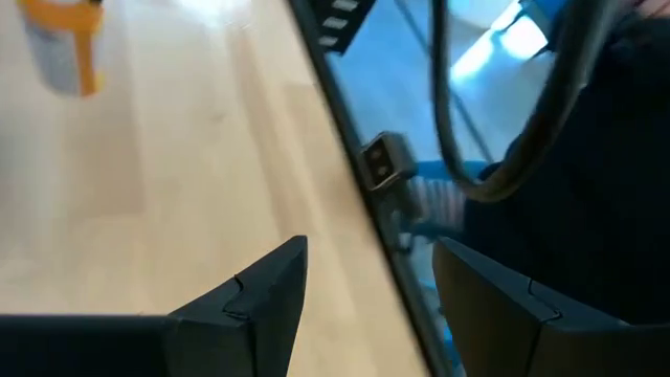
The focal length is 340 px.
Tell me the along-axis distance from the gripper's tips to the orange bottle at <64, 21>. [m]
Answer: Approx. 0.08 m.
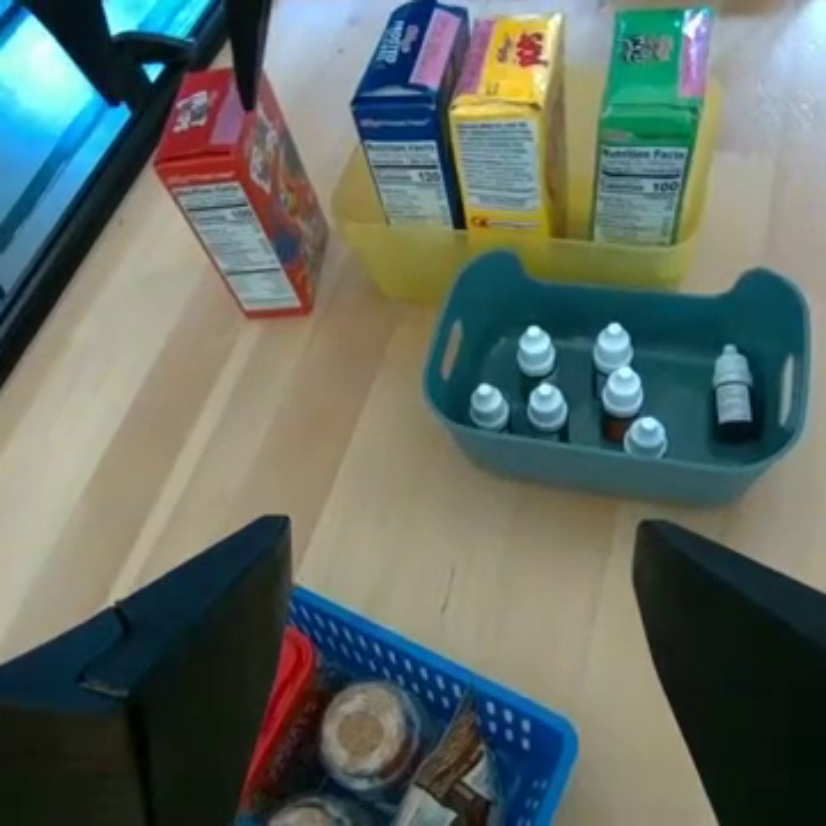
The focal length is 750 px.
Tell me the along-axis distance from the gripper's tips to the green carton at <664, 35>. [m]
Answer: Approx. 0.25 m.
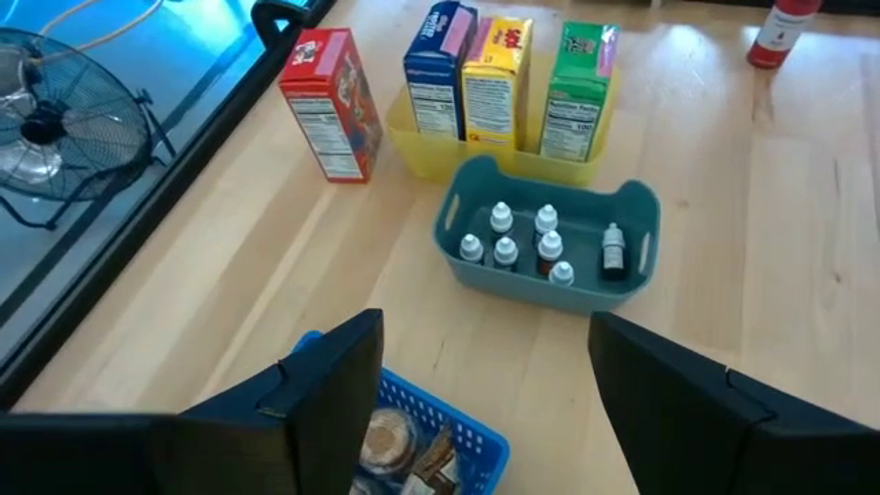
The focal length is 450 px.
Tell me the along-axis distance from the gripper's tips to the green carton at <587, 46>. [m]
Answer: Approx. 0.25 m.
